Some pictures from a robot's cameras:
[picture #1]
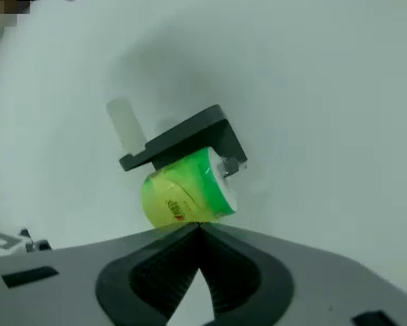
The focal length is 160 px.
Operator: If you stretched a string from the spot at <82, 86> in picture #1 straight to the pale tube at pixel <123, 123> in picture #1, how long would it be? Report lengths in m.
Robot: 0.241m
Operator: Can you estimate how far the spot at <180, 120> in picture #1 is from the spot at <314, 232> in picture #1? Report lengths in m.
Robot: 0.343m
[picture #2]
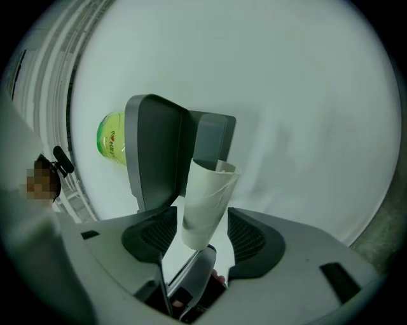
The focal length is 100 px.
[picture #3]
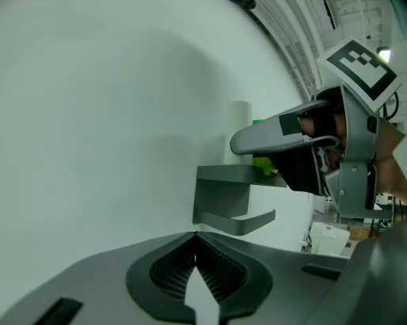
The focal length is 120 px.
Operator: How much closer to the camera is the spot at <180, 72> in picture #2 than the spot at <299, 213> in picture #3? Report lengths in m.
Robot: 0.604m
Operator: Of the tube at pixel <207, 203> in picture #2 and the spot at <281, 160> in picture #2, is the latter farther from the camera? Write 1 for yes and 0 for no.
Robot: 1
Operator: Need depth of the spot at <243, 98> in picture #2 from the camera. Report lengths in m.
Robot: 0.119m
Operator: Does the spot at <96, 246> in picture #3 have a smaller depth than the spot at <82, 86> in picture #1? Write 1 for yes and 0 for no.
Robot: 1
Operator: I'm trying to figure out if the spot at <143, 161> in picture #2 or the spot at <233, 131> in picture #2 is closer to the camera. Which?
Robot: The spot at <143, 161> in picture #2
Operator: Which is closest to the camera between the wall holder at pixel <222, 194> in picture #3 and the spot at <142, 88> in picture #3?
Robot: The spot at <142, 88> in picture #3
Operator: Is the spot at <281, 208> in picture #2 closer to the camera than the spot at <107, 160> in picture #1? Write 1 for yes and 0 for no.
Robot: 1
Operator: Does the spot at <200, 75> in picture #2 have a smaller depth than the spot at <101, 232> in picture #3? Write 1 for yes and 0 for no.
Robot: 0
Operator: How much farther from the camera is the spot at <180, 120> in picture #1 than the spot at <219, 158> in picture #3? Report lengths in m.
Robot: 0.063m
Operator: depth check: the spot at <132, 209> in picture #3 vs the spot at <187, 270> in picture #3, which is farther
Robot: The spot at <132, 209> in picture #3
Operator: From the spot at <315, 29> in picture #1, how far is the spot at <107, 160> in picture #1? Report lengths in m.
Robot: 0.509m
